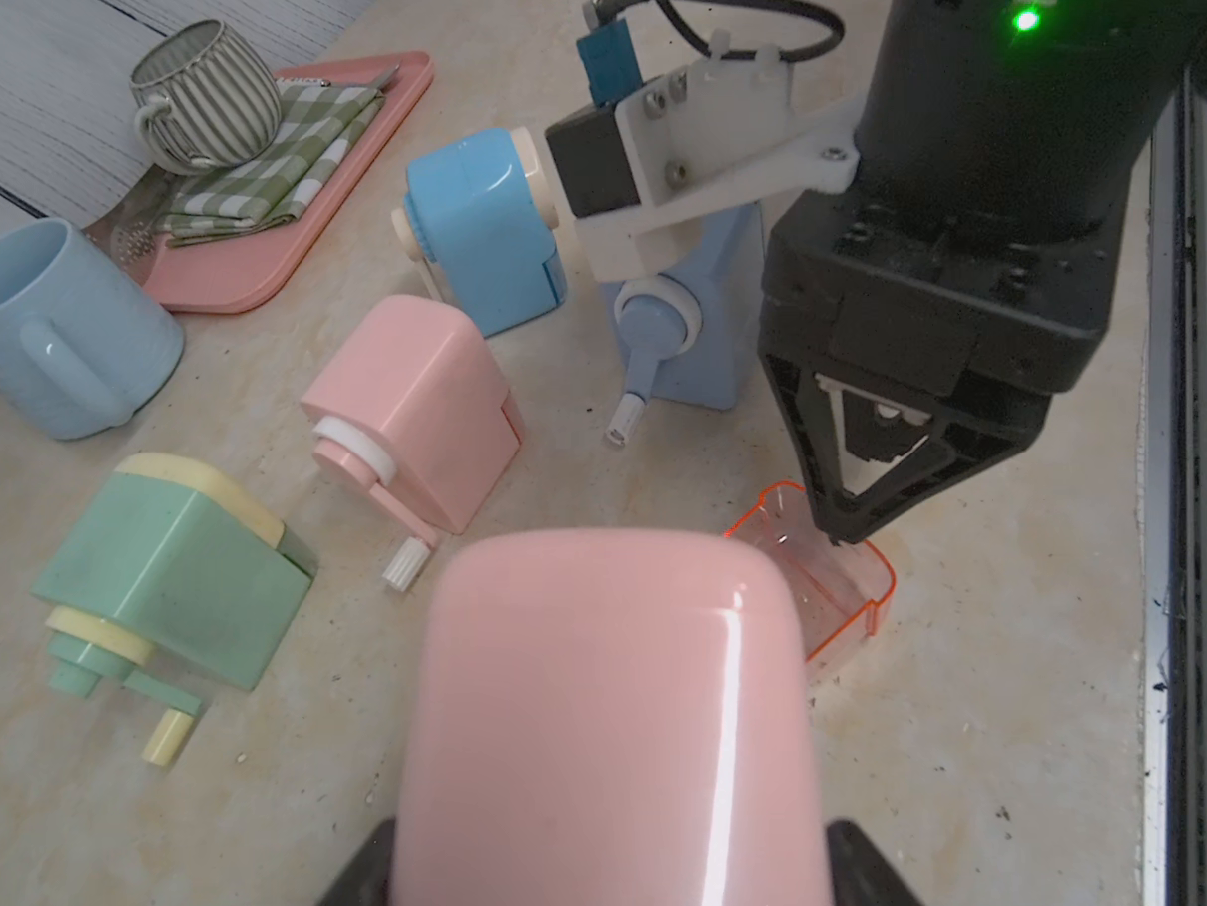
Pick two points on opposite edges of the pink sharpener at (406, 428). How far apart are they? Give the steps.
Actual size ≈ 8.3 cm
Edges: (334, 355), (482, 504)
Size in the image = √((482 − 334)² + (504 − 355)²) = 210 px
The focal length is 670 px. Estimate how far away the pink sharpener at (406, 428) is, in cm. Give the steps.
Distance = focal length × actual size / size in the image = 670 × 8.3 / 210 = 26.5 cm
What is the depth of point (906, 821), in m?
0.202
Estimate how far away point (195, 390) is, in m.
0.404
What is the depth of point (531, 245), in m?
0.336
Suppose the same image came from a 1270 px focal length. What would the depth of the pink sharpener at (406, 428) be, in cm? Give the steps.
Distance = focal length × actual size / size in the image = 1270 × 8.3 / 210 = 50.2 cm
